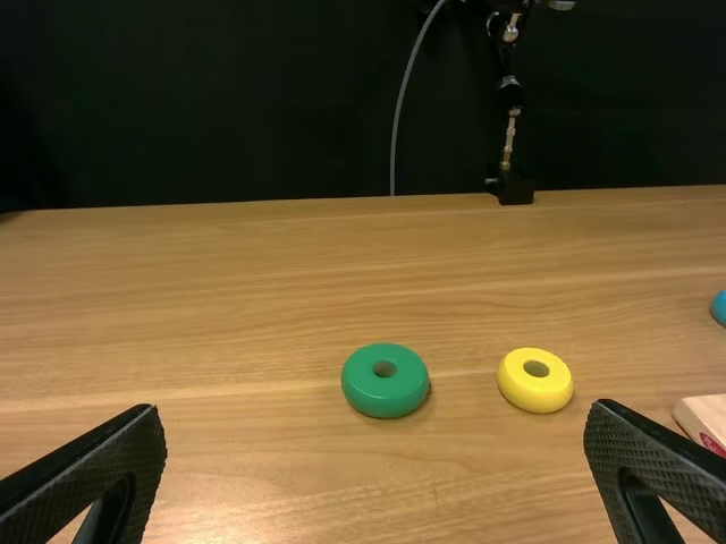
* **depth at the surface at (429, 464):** 25.3 centimeters
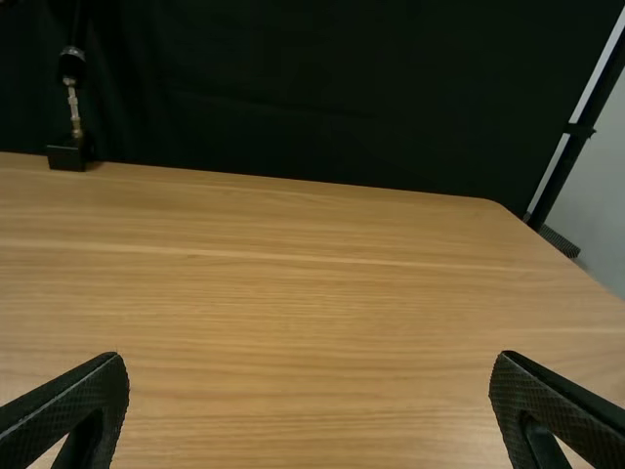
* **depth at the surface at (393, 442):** 25.1 centimeters
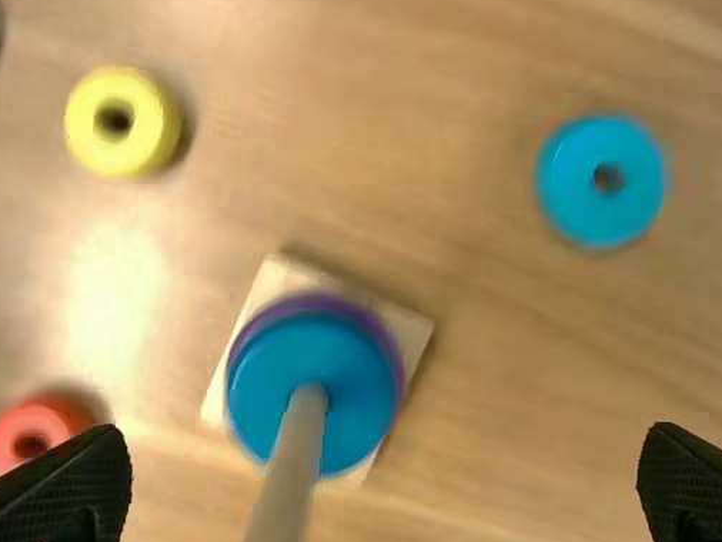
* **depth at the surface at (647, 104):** 26.7 centimeters
